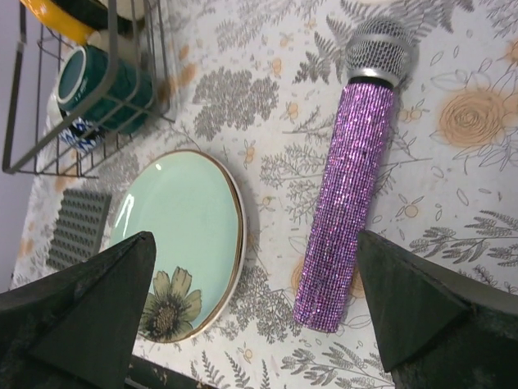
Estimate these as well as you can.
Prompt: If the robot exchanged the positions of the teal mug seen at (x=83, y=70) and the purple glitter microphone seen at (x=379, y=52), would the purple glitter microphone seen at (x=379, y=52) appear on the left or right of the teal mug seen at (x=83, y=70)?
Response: Left.

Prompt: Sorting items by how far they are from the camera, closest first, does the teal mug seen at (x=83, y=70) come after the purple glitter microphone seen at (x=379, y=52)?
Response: Yes.

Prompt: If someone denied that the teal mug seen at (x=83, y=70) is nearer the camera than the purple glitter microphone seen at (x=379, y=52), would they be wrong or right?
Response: Right.

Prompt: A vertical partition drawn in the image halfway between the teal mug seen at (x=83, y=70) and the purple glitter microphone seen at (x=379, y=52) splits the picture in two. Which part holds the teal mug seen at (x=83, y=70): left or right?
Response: Left.

